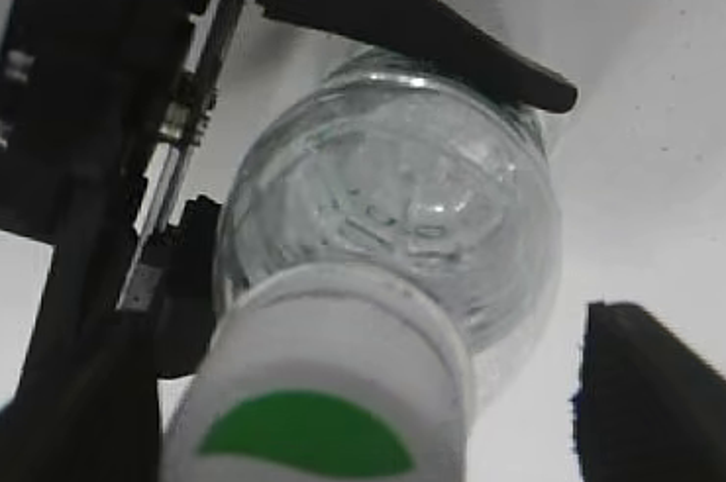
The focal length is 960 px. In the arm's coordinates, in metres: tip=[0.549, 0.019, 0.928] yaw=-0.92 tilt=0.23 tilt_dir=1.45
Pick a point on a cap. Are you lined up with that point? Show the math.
Cap: pixel (314, 463)
Going straight down, the gripper lands at: (372, 378)
Offset right in the image: about -0.001 m
Offset up in the image: about 0.006 m (measured parallel to the ground, though from here the point appears below the landing spot)
Image right, in the arm's axes = (cos(yaw), sin(yaw)) = (cos(-0.92), sin(-0.92)) = (0.606, -0.796)
Image up, in the arm's axes = (-sin(yaw), cos(yaw)) = (0.796, 0.606)
Move = offset right * image right + offset up * image up = -0.001 * (0.606, -0.796) + 0.006 * (0.796, 0.606) = (0.004, 0.004) m
Target = tip + move = (0.549, 0.019) + (0.004, 0.004) = (0.553, 0.023) m
Distance to move = sqrt(0.004^2 + 0.004^2) = 0.006 m
Lined up (within 0.02 m)? 0.006 < 0.02, so yes
